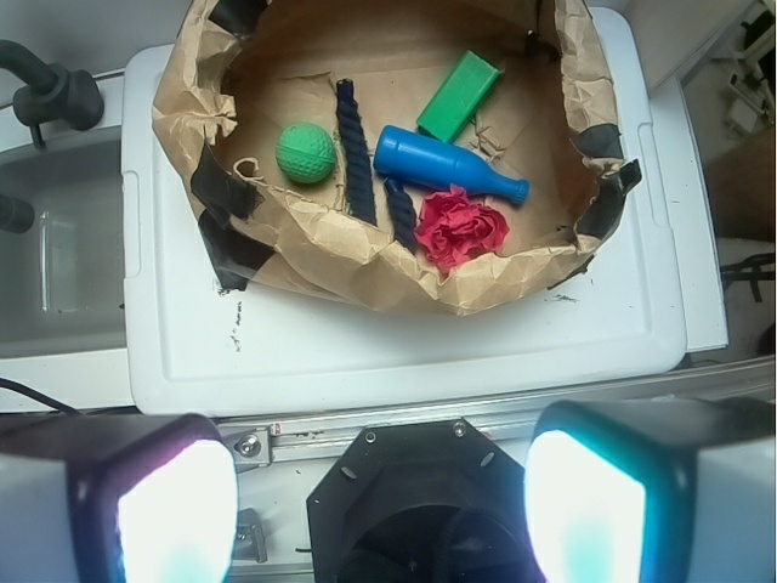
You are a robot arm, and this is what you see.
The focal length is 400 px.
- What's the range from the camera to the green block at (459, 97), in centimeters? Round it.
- 28 cm from the camera.
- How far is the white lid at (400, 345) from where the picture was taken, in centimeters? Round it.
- That's 29 cm.
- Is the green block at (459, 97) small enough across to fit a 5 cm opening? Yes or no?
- Yes.
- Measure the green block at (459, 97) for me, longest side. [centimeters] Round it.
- That's around 6 cm.
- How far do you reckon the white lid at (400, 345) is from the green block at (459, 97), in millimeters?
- 182 mm or so.
